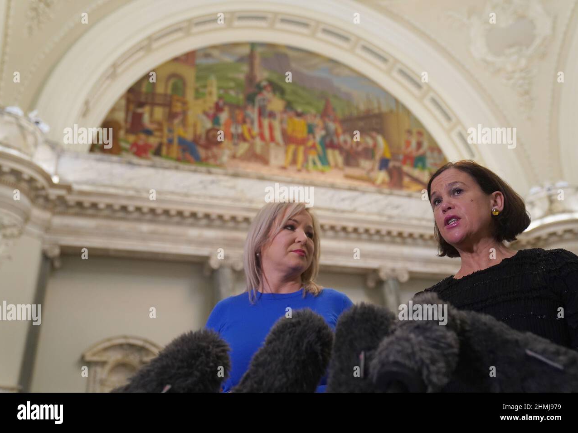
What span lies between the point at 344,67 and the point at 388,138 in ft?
7.88

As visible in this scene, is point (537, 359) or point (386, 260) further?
point (386, 260)

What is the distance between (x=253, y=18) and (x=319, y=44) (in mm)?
2034

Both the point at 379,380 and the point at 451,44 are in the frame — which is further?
the point at 451,44

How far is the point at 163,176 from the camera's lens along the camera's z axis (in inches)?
465

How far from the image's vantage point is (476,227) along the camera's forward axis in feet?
6.75

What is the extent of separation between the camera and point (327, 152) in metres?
14.7

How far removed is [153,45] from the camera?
13712 millimetres

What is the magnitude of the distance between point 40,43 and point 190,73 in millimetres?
3600

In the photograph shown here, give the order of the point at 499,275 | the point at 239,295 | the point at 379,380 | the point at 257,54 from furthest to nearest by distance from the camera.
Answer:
the point at 257,54
the point at 239,295
the point at 499,275
the point at 379,380

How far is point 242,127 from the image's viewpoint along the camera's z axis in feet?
46.4

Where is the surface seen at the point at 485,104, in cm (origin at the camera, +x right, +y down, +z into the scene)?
(555, -316, 1558)

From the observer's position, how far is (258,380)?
3.68 ft

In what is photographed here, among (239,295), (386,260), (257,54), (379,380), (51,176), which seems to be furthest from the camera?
(257,54)

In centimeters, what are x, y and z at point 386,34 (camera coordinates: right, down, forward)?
(271, -505, 1525)

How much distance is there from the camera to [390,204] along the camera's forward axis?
1333 centimetres

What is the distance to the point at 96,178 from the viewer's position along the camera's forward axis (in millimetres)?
11377

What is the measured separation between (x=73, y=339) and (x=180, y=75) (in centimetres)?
706

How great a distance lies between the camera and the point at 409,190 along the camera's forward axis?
15.1m

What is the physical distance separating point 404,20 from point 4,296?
471 inches

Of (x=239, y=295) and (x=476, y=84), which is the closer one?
(x=239, y=295)

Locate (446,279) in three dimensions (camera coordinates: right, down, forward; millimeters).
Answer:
(614, 247, 2152)

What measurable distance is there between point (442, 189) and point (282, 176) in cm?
1067
